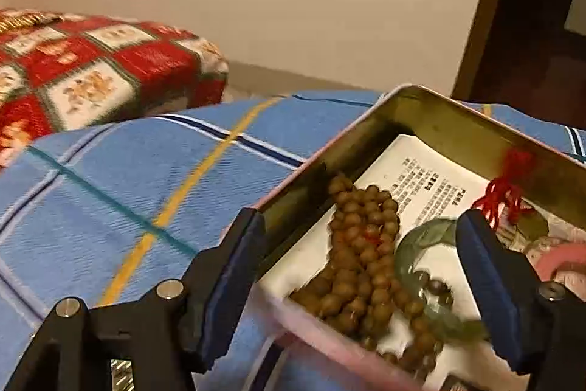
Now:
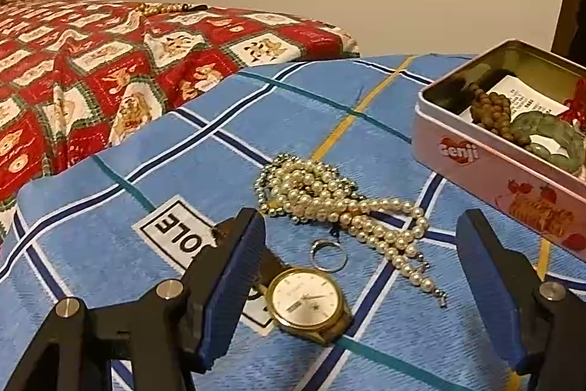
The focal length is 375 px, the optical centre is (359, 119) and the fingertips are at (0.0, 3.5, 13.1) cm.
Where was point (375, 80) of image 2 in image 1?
[195, 157]
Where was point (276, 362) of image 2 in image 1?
out of view
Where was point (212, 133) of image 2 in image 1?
out of view
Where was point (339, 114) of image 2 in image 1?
[132, 232]
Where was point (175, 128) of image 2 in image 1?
out of view
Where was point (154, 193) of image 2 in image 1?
out of view
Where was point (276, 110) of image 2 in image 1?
[57, 222]
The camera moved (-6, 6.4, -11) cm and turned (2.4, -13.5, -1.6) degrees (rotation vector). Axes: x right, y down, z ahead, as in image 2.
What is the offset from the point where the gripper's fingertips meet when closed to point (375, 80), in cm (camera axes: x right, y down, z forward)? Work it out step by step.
In image 1: (195, 157)
Lens distortion: significant, but it mostly cancels in the depth
Without the rotation = (195, 157) rotated by (-2.4, 13.5, 1.6) degrees = (290, 167)
Parallax in y = 167 − 80 = 87 px
Pixels from centre = 167 − 119 = 48 px
Depth = (focal length × move down − pixels from centre × move ahead) ÷ parallax = (375 × 6.4 − 48 × (-11)) ÷ 87 = (2400 − (-528)) ÷ 87 = 2928 ÷ 87 = 33.7 cm
Right of the camera = (x − centre x) × depth ÷ focal length = (375 − 359) × 33.7 ÷ 375 = 1.4 cm
Down from the camera = (y − centre y) × depth ÷ focal length = (80 − 119) × 33.7 ÷ 375 = -3.5 cm
From the fingertips = (right, down, depth) − fingertips = (1.4, -3.5, 33.7) − (0.0, 3.5, 13.1) = (1.4, -7.0, 20.6) cm
If I closed now, would that point be between the fingertips? no
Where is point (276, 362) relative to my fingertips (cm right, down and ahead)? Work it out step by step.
In image 1: out of view, so can't triangulate
Depth ≈ 13.3 cm
Right of the camera ≈ -3.5 cm
Down from the camera ≈ 10.4 cm
From the fingertips = (right, down, depth) − fingertips = (-3.5, 10.4, 13.3) − (0.0, 3.5, 13.1) = (-3.5, 6.9, 0.2) cm
If I closed now, would that point be between the fingertips? no
